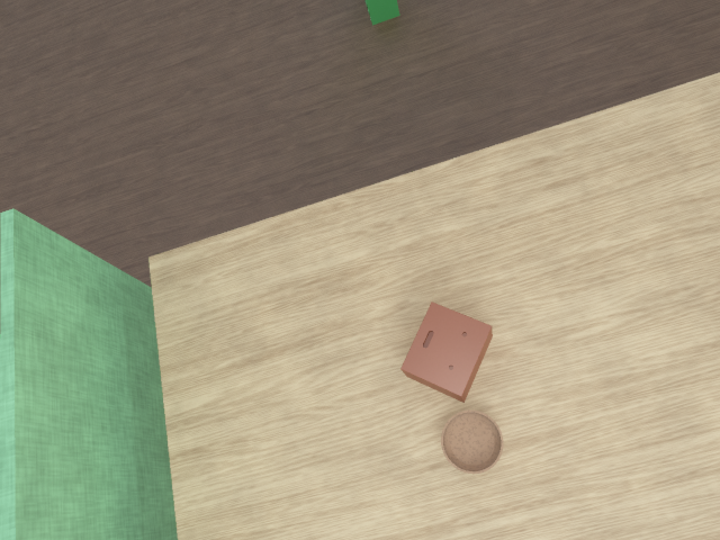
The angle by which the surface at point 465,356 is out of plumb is 90°.
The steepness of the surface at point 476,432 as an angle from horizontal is 0°.
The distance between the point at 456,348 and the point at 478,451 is 142 millimeters.
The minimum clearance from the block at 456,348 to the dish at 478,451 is 12 millimeters.
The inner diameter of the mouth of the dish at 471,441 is 75 millimeters.
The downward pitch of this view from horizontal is 67°.
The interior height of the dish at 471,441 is 17 millimeters.
